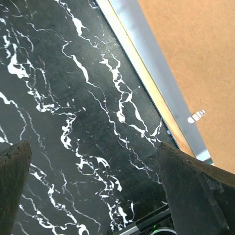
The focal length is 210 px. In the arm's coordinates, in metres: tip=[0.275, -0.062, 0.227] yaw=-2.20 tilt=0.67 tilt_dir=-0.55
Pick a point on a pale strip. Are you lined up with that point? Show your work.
Pale strip: pixel (159, 73)
Going straight down, the gripper lands at: (103, 104)
Gap right in the image ≈ 0.089 m
Gap up in the image ≈ 0.051 m
Image right, in the arm's axes = (cos(yaw), sin(yaw)) = (cos(-2.20), sin(-2.20)) = (-0.589, -0.808)
Image up, in the arm's axes = (-sin(yaw), cos(yaw)) = (0.808, -0.589)
Move = gap right × image right + gap up × image up = 0.089 × (-0.589, -0.808) + 0.051 × (0.808, -0.589) = (-0.011, -0.102) m
Goal = tip + move = (0.275, -0.062) + (-0.011, -0.102) = (0.264, -0.164) m
Length of the move = √((-0.011)² + (-0.102)²) = 0.103 m
Lined up (within 0.02 m)? 0.103 ≥ 0.02, so no
